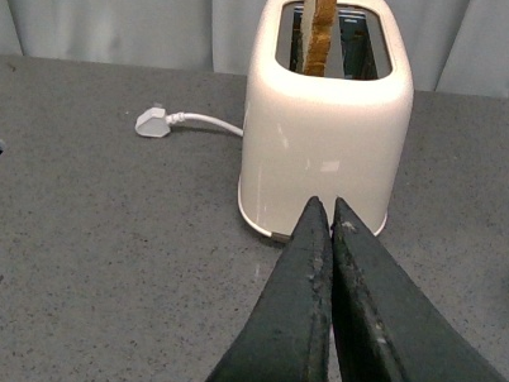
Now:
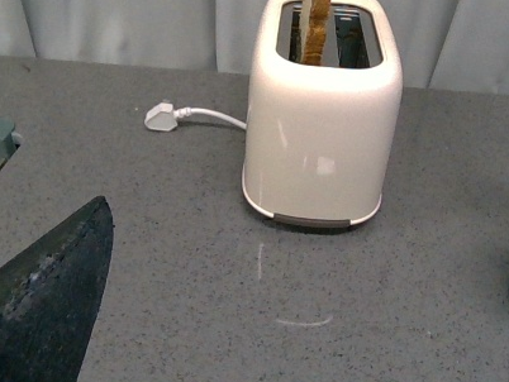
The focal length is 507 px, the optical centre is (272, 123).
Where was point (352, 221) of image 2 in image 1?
hidden
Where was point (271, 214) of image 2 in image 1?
[268, 233]
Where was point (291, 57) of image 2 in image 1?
[292, 63]
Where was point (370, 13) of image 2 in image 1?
[377, 15]
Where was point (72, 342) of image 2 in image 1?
on the gripper
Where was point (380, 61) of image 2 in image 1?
[389, 71]
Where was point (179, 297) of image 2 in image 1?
[168, 326]
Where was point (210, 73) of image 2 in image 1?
[206, 74]
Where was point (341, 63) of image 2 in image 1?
[345, 71]
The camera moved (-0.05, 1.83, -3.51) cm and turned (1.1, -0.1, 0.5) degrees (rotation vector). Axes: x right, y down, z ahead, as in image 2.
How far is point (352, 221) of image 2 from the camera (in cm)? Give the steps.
Match in image 1: hidden, so can't triangulate
Estimated depth: about 46.8 cm
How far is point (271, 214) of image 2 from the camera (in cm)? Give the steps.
Match in image 1: (268, 233)
Lens distortion: small
Corrected for the turn = (268, 233) rotated by (-1.1, 0.1, -0.5) degrees = (270, 243)
Parallax in y = 243 - 214 = 29 px
Pixels from centre = 243 - 123 = 120 px
Depth = (focal length * move down - pixels from centre * move ahead) / parallax = (507 * 1.83 - 120 * (-3.51)) / 29 = (927.81 - (-421.2)) / 29 = 1349.01 / 29 = 46.5 cm
